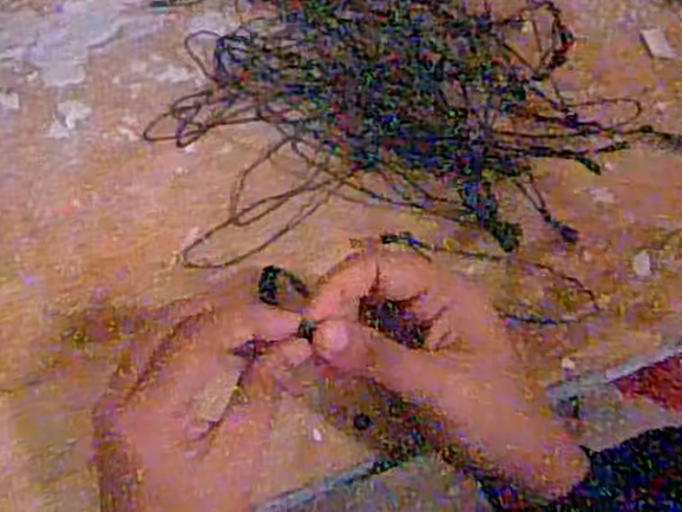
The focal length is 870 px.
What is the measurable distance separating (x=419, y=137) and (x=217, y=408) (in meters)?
0.166

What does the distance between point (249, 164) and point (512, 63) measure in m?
0.149

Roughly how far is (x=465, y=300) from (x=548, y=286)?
42mm

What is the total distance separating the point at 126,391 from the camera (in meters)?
0.398

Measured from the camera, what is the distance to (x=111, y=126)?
446 millimetres

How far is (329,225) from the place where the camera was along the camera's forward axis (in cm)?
42.7

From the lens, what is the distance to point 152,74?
45.6 centimetres

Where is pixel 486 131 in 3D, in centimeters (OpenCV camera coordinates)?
(7.4, -6.4, 44.0)

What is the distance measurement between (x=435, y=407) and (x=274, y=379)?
75 millimetres

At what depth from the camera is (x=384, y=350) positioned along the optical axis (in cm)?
40.6

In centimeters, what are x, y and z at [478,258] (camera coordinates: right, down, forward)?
(6.7, 0.1, 42.4)

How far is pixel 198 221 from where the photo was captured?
1.405 ft

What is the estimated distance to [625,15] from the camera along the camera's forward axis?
0.480 metres

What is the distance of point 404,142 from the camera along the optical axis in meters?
0.438

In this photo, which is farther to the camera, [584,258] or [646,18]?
[646,18]

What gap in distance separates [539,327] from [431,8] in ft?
0.593

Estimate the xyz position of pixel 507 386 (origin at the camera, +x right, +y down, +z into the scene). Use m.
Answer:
(0.077, 0.059, 0.404)

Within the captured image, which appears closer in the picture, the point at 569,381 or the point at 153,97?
the point at 569,381

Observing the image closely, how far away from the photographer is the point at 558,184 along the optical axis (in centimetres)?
43.7

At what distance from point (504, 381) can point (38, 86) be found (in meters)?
0.281

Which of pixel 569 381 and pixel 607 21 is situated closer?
pixel 569 381
